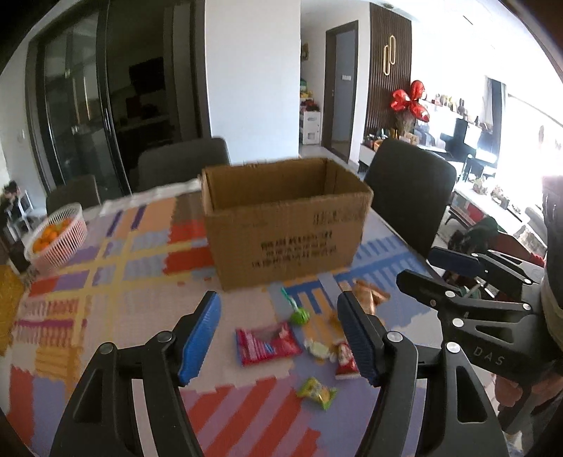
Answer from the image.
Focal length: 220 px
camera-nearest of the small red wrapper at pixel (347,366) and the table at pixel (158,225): the small red wrapper
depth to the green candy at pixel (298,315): 27.9 centimetres
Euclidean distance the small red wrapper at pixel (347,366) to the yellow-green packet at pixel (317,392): 4.9 centimetres
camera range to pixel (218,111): 114.5 centimetres
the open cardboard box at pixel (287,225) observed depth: 27.3 centimetres
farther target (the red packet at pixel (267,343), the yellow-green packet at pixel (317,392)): the red packet
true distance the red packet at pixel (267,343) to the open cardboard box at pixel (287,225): 15.3 centimetres
